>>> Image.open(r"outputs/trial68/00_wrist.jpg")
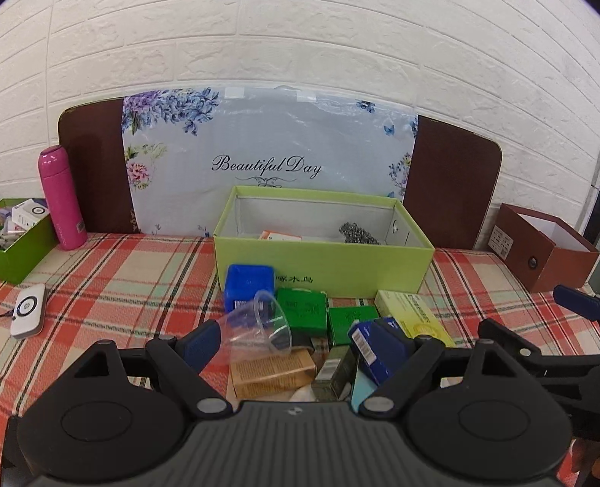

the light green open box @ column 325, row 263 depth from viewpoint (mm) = 341
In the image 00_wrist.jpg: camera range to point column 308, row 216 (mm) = 478
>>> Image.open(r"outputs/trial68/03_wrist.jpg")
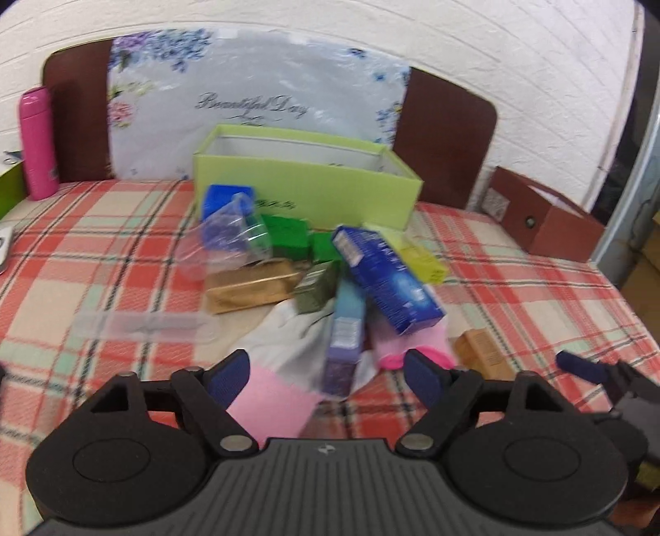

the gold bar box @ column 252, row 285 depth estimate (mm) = 262
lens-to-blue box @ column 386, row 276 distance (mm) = 241
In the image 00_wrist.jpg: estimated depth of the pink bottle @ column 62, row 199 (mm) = 368
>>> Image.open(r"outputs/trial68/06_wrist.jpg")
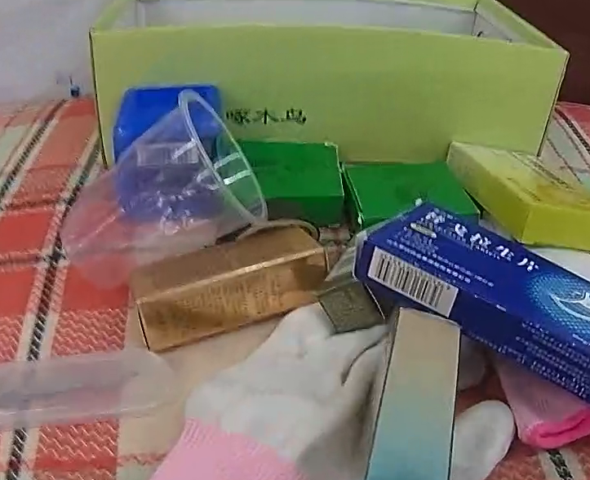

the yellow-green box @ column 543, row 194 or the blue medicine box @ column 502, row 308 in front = blue medicine box
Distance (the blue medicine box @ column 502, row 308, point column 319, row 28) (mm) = 194
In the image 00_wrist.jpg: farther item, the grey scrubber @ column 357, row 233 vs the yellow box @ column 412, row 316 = grey scrubber
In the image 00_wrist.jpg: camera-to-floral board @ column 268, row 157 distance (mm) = 429
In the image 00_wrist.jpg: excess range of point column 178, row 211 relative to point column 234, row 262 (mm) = 131
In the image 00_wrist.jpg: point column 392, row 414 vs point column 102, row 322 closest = point column 392, row 414
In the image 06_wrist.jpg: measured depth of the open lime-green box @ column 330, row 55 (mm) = 331
